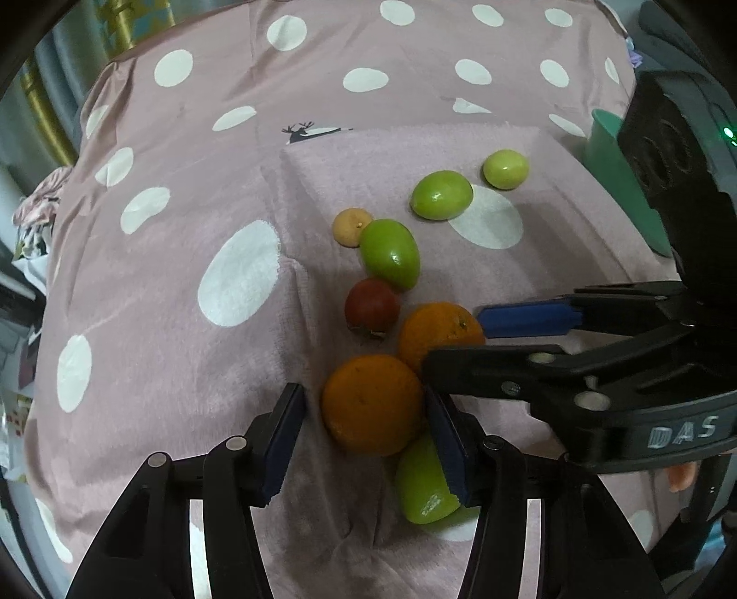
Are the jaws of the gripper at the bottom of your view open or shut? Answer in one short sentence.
The jaws at the bottom are open.
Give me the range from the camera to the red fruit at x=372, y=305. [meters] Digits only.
0.145
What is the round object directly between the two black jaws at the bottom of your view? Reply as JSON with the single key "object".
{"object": "orange"}
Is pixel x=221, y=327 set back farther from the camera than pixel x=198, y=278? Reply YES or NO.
NO.
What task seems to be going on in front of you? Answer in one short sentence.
Grippers are being used to pick up fruit lying on a polka-dot cloth.
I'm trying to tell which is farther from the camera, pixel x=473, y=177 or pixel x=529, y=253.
pixel x=473, y=177
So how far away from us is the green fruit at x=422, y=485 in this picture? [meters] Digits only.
0.095
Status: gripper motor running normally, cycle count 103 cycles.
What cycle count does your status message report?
103 cycles
